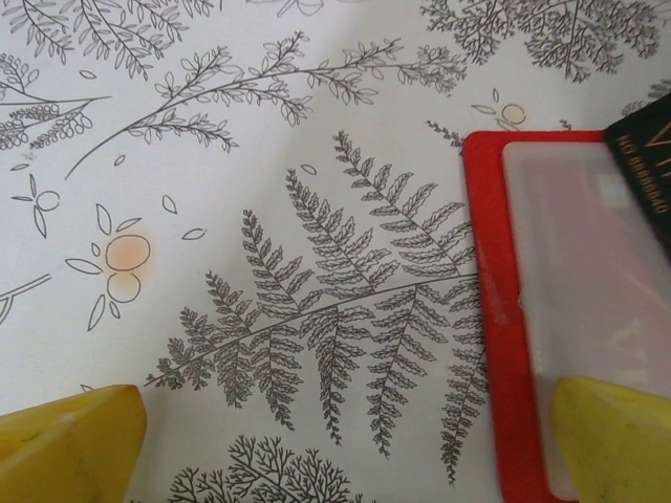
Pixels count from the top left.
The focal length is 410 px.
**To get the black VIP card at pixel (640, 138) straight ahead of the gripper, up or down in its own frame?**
Up.

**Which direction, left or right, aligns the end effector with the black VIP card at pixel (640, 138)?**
Right.

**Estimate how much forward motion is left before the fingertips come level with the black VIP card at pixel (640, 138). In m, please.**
0.048 metres.

